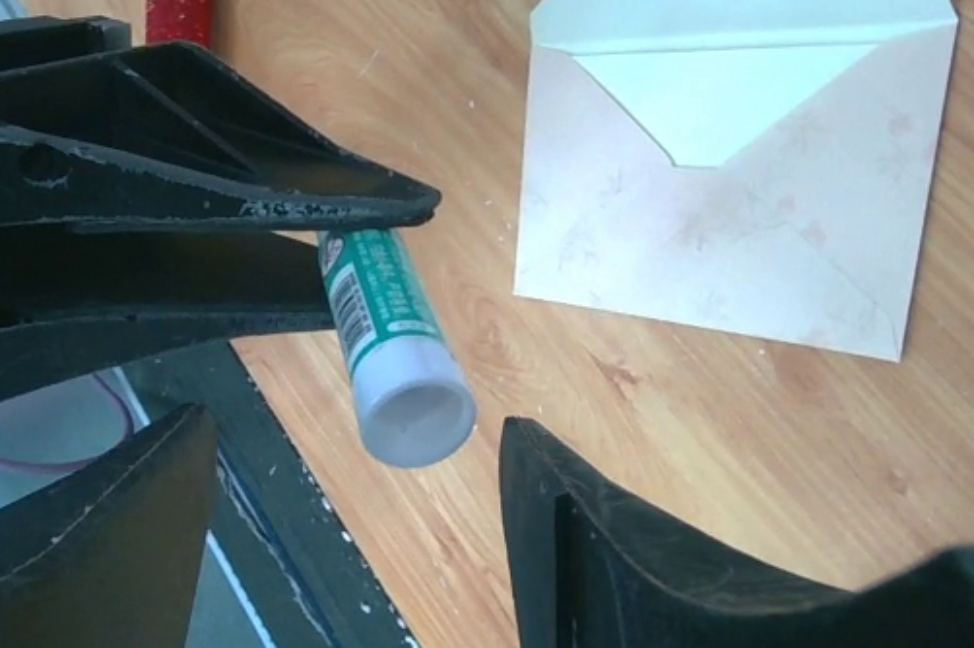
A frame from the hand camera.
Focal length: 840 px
### how far away is the envelope seen at (x=747, y=37) from the small white cap seen at (x=416, y=402)
24.6 centimetres

### The small white cap less wide than 4 centimetres? Write 1 for yes and 0 for no.
1

### Which is at less depth: the small white cap or the envelope?
the small white cap

